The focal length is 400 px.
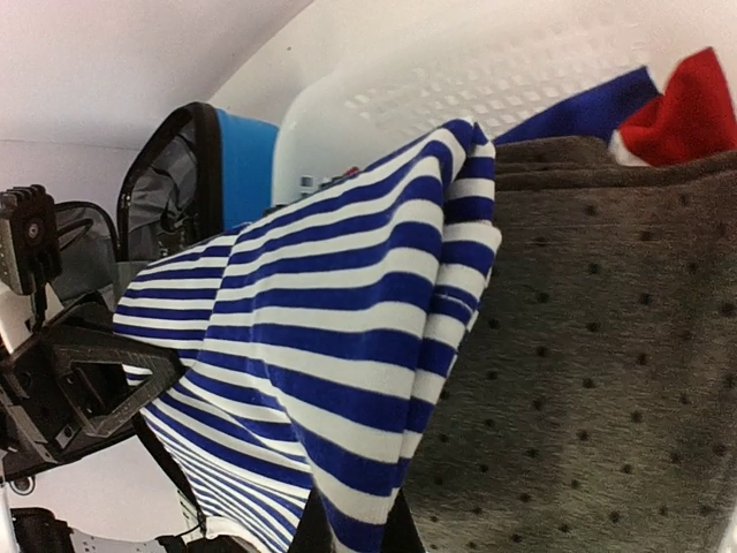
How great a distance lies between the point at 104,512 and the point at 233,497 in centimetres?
80.4

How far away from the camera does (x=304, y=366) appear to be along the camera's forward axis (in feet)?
0.297

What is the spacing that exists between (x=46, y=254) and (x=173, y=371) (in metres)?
0.100

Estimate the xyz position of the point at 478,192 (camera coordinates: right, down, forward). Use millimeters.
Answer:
(29, -21, 93)

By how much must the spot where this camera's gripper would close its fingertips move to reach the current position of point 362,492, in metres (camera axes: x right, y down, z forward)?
(0.001, -0.011, -0.025)

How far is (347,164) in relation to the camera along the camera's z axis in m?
0.259

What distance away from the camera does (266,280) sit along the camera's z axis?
0.123 meters

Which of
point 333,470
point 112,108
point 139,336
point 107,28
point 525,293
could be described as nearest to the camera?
point 333,470

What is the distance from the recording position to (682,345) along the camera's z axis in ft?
0.327

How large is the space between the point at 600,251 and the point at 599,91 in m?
0.085

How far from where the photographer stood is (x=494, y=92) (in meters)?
0.182

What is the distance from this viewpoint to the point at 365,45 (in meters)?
0.328

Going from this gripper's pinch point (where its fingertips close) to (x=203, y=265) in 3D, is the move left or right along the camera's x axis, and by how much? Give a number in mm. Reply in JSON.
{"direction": "left", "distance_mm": 72}

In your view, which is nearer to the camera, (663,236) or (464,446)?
(663,236)

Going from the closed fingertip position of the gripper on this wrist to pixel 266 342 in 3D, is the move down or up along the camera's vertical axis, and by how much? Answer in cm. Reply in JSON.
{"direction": "up", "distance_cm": 3.4}

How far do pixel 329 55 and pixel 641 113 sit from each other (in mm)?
322

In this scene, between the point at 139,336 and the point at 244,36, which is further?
the point at 244,36

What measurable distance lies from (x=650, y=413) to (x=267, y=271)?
14.0 centimetres

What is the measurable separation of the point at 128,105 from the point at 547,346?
2.397ft

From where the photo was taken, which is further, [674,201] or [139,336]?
[139,336]

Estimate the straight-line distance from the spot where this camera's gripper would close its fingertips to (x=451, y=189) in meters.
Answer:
0.078

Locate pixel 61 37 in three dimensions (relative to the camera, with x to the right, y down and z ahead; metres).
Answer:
(-0.402, -0.322, 0.358)

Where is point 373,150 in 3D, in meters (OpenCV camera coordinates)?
(0.009, -0.085, 0.256)

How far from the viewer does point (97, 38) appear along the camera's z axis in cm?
38.8

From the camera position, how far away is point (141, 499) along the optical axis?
2.317 ft

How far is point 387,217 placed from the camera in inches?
3.74

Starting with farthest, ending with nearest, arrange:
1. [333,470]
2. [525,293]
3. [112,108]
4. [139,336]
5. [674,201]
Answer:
[112,108], [139,336], [525,293], [674,201], [333,470]
